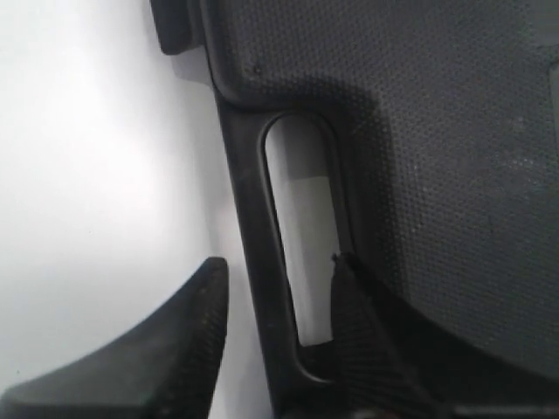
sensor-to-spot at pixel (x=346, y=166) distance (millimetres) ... 144
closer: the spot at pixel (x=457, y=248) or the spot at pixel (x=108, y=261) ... spot at pixel (x=457, y=248)
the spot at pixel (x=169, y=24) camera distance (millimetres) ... 158
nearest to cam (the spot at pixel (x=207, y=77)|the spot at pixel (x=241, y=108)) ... spot at pixel (x=241, y=108)
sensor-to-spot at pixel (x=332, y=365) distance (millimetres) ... 154
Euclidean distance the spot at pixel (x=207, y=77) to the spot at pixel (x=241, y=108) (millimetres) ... 47
